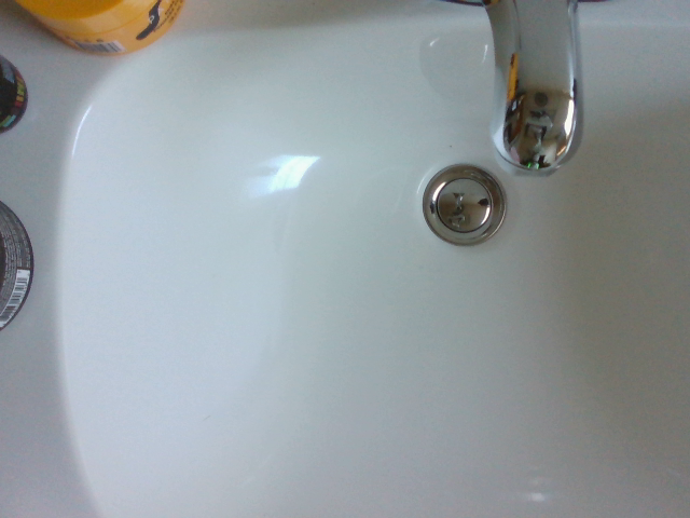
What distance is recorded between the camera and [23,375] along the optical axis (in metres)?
0.334

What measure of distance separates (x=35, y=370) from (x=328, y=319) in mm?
157

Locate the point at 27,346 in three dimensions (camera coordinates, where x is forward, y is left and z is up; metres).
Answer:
(0.334, 0.161, -0.048)

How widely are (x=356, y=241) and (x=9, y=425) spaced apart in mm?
207

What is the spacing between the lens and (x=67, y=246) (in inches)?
13.16

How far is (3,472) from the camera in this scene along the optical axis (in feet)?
1.093

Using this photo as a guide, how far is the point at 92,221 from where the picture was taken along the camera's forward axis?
0.336 meters

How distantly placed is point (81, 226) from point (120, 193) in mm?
25

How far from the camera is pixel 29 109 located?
333 millimetres

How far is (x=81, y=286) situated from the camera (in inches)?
13.25

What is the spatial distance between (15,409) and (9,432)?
0.47 inches

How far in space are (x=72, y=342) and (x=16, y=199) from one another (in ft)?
0.254

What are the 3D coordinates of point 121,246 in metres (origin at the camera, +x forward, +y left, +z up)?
(0.344, 0.118, 0.003)

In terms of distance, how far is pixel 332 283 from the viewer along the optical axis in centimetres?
38.6

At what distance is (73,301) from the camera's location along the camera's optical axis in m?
0.336

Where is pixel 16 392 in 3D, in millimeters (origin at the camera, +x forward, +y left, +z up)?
(334, 167, -71)

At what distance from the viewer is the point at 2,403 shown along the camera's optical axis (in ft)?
1.096
